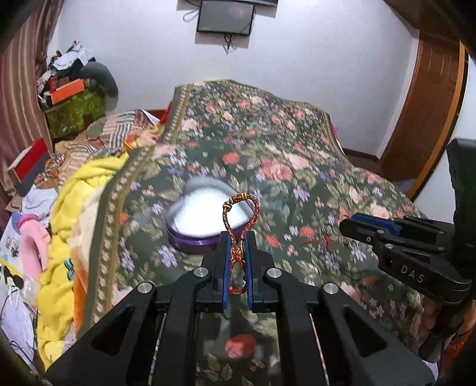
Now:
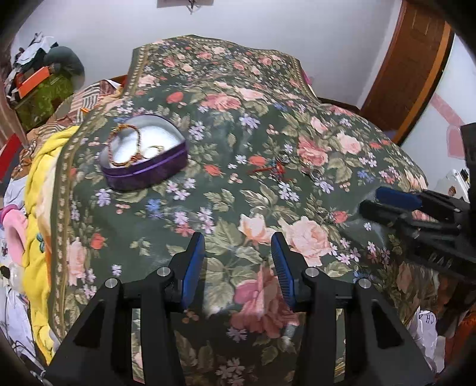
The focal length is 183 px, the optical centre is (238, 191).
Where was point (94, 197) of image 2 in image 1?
[157, 254]
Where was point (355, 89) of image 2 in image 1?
[376, 136]
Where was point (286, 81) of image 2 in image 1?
[317, 137]
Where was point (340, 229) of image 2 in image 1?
[369, 291]
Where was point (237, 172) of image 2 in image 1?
[293, 244]
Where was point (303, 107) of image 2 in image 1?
[342, 177]
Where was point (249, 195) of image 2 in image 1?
[303, 266]
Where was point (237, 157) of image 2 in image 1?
[290, 228]
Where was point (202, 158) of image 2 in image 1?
[262, 228]
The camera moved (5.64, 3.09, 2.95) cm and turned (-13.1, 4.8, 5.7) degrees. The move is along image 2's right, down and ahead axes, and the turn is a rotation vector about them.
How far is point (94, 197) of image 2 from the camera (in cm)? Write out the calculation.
In image 1: (157, 254)
Lens distortion: too large to triangulate
Depth: about 15.1 cm
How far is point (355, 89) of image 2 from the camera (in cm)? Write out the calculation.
In image 1: (376, 136)
Lens distortion: too large to triangulate
Depth: about 161.2 cm
